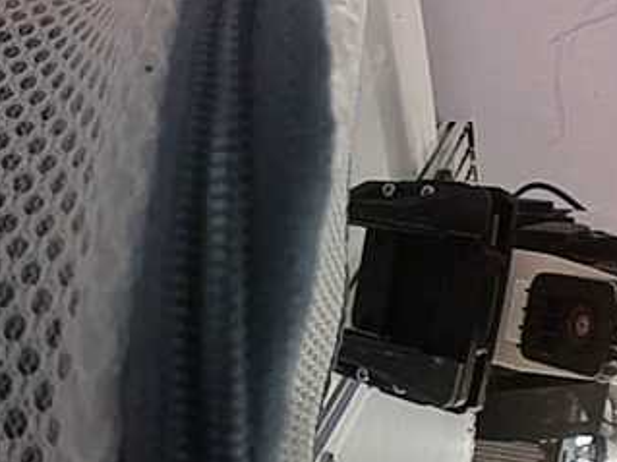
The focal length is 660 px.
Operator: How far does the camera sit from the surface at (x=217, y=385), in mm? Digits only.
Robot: 66
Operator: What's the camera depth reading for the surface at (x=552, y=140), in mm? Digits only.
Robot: 742
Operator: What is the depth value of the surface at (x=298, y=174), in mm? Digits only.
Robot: 71
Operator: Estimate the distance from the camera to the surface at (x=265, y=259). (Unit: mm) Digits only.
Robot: 70
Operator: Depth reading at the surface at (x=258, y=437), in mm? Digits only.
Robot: 67
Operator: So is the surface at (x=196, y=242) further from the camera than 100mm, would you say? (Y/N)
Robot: N
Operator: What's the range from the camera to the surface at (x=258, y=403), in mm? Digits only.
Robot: 67
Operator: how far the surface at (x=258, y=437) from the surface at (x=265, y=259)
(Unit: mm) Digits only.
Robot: 19
